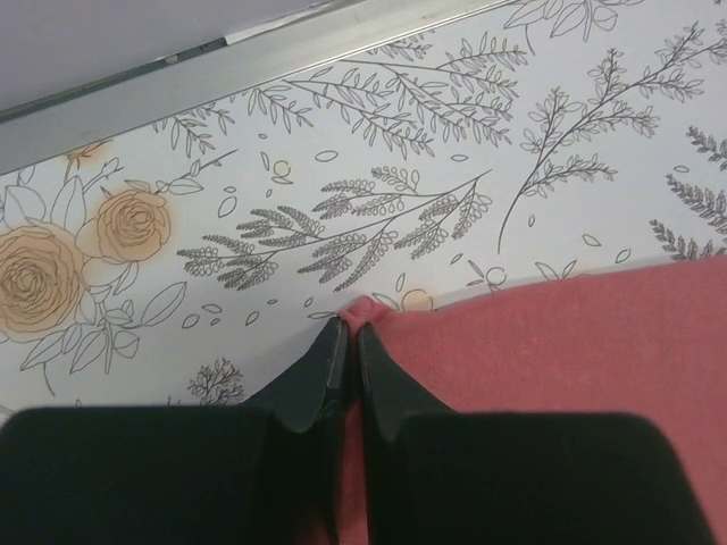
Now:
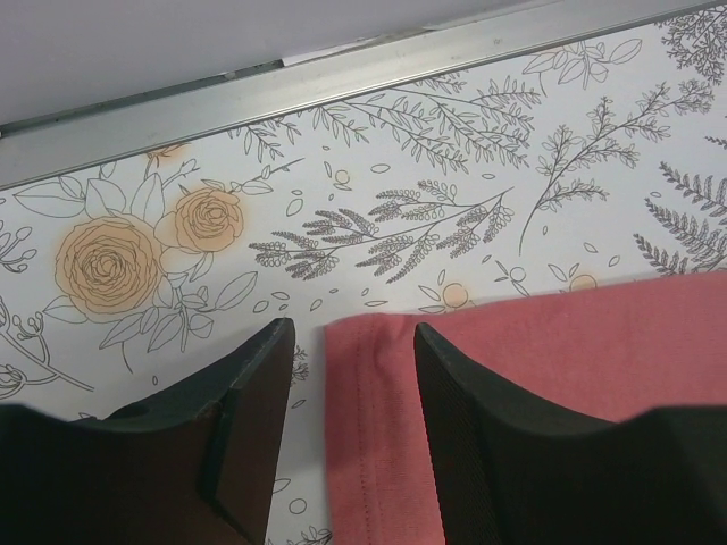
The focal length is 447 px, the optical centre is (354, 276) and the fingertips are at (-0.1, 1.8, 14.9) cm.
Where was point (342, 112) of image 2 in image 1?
[282, 93]
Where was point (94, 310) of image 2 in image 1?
[15, 329]
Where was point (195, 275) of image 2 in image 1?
[120, 287]
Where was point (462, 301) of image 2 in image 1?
[426, 310]
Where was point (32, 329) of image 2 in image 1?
out of view
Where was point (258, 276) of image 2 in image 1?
[187, 287]
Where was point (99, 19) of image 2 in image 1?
out of view
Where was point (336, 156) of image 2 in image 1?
[275, 144]
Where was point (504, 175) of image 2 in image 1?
[480, 155]
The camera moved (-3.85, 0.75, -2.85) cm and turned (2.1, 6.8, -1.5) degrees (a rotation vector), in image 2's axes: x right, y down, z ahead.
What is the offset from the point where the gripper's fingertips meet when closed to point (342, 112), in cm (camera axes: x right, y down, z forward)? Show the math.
In image 1: (282, 93)
Lens distortion: small
With the camera's turn undone = (282, 93) rotated by (-2.1, -6.8, 1.5) degrees = (232, 105)
Disparity in x = 232 − 342 = -110 px
Pixels from centre = 232 − 354 = -122 px
Depth = (focal length × move right − pixels from centre × move ahead) ÷ disparity = (447 × (-3.85) − (-122) × (-2.85)) ÷ (-110) = (-1720.95 − 347.7) ÷ (-110) = -2068.65 ÷ (-110) = 18.8 cm
Right of the camera = (x − centre x) × depth ÷ focal length = (342 − 354) × 18.8 ÷ 447 = -0.5 cm
Down from the camera = (y − centre y) × depth ÷ focal length = (112 − 276) × 18.8 ÷ 447 = -6.9 cm
Offset = (right, down, depth) − fingertips = (-0.5, -6.9, 18.8) − (-0.1, 1.8, 14.9) = (-0.4, -8.7, 3.9) cm
Between the fingers? no
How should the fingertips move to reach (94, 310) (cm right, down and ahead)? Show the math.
In image 1: (15, 329)
Lens distortion: small
With the camera's turn undone = (15, 329) rotated by (-2.1, -6.8, 1.5) degrees = (-81, 342)
Disparity in x = -81 − 94 = -175 px
Pixels from centre = -81 − 354 = -435 px
Depth = (focal length × move right − pixels from centre × move ahead) ÷ disparity = (447 × (-3.85) − (-435) × (-2.85)) ÷ (-175) = (-1720.95 − 1239.75) ÷ (-175) = -2960.7 ÷ (-175) = 16.9 cm
Right of the camera = (x − centre x) × depth ÷ focal length = (94 − 354) × 16.9 ÷ 447 = -9.8 cm
Down from the camera = (y − centre y) × depth ÷ focal length = (310 − 276) × 16.9 ÷ 447 = 1.3 cm
Offset = (right, down, depth) − fingertips = (-9.8, 1.3, 16.9) − (-0.1, 1.8, 14.9) = (-9.7, -0.5, 2.0) cm
Between the fingers? no
